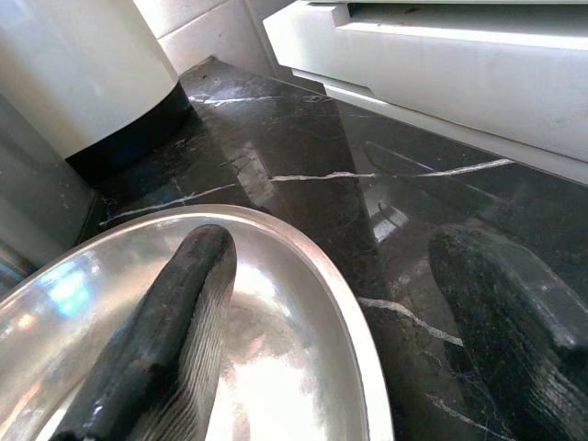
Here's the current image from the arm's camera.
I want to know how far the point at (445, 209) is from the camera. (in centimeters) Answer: Roughly 16.2 cm from the viewpoint.
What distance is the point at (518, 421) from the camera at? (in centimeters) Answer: I'd say 6.7 cm.
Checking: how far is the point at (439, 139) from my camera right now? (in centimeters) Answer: Around 19.7 cm.
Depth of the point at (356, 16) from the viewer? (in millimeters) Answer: It's roughly 290 mm from the lens.
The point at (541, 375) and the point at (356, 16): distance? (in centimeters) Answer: Estimated: 29.4 cm.
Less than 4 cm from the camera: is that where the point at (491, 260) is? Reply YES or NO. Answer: NO
